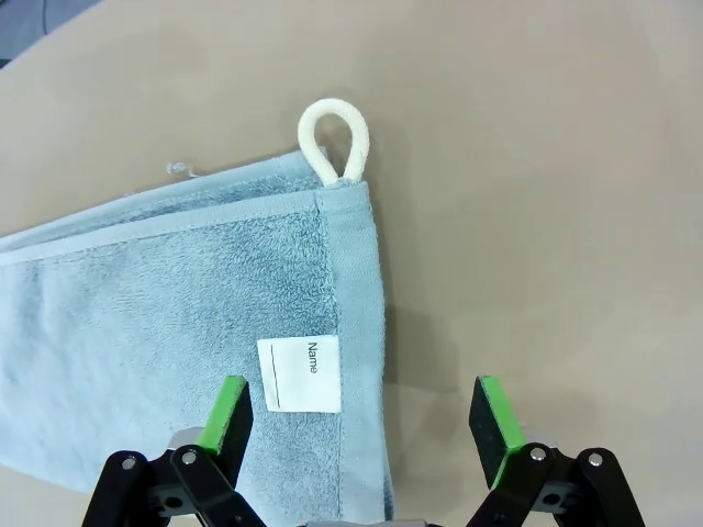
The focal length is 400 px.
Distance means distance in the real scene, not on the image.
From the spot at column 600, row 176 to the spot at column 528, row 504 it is 12.0 centimetres.
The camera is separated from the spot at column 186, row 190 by 14.7 centimetres.
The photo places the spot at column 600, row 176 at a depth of 13.1 centimetres.
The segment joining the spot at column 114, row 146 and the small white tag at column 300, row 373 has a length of 12.9 centimetres.
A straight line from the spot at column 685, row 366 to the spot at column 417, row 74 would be 18.5 centimetres long.
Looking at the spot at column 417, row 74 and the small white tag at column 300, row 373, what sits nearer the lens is the spot at column 417, row 74.
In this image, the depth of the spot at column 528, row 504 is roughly 7.5 centimetres.
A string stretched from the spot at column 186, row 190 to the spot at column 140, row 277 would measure 4.6 centimetres.
